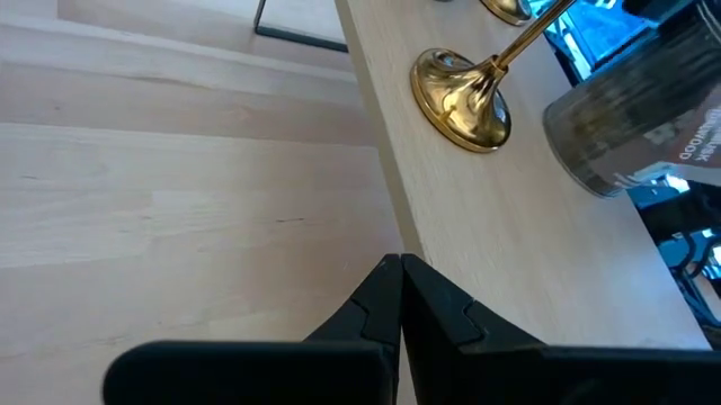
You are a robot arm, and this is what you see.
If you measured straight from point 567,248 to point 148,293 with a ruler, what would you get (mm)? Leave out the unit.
247
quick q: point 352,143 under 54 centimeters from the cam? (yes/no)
Yes
